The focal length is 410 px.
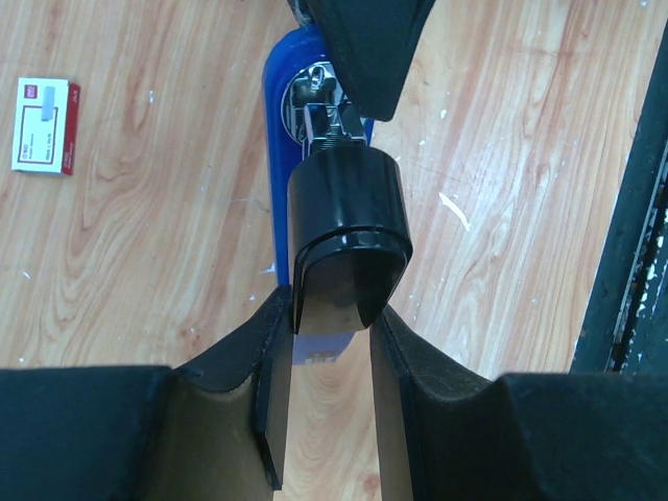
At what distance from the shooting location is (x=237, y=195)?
30.2 cm

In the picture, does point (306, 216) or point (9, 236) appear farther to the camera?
point (9, 236)

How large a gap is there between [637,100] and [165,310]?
37.9cm

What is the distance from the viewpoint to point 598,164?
29.3cm

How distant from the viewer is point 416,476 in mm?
62

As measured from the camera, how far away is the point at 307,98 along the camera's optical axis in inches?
4.62

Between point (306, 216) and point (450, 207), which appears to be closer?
point (306, 216)

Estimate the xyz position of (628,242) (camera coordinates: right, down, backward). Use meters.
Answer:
(0.215, -0.009, -0.301)

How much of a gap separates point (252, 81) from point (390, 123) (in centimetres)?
10.8

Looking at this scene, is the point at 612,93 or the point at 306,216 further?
the point at 612,93

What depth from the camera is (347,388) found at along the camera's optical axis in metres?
0.299

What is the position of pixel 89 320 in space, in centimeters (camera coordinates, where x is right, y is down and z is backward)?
(-19.0, 5.1, -30.6)

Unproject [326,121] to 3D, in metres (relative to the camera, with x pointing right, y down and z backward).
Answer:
(-0.004, -0.036, -0.111)

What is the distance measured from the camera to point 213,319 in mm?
303

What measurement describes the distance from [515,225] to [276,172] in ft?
0.702

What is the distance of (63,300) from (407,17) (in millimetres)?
317

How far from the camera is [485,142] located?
0.296m

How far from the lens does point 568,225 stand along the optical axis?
293 millimetres

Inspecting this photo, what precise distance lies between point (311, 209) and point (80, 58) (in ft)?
1.060

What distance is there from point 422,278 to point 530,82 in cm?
16.3

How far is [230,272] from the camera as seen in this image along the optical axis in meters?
0.302
